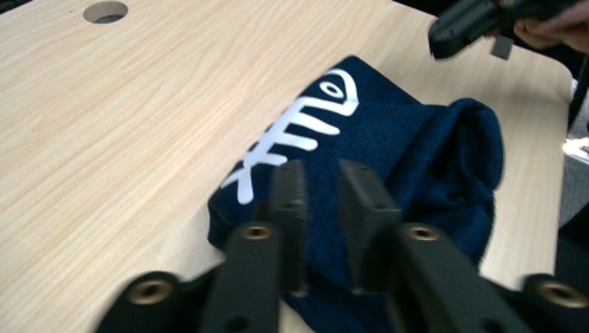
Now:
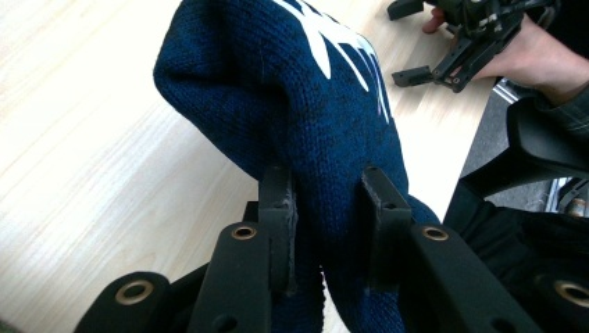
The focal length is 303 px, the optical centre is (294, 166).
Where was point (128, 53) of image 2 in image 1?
[158, 93]
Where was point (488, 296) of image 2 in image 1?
on the gripper
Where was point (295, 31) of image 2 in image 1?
moved
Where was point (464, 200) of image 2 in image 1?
[575, 256]
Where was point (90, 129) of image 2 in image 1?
[108, 160]
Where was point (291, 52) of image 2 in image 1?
moved
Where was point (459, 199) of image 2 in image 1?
[565, 254]
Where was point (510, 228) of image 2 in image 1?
out of view
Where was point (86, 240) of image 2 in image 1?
[75, 281]
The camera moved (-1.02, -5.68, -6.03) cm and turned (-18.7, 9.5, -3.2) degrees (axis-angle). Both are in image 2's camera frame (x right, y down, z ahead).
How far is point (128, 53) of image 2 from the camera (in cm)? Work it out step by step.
Match in image 1: (158, 93)
Lens distortion: small
Corrected for the turn = (158, 93) rotated by (18.7, -9.5, 3.2) degrees = (71, -53)
Disparity in y = -53 − 53 = -106 px
Pixels from centre = -53 − 166 = -219 px
Depth = (focal length × move down − pixels from centre × move ahead) ÷ disparity = (303 × (-5.68) − (-219) × (-6.03)) ÷ (-106) = (-1721.04 − 1320.57) ÷ (-106) = -3041.61 ÷ (-106) = 28.7 cm
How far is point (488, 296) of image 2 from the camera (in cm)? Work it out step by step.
Match in image 1: it moves with the camera, so can't triangulate
Estimated depth ≈ 5.2 cm
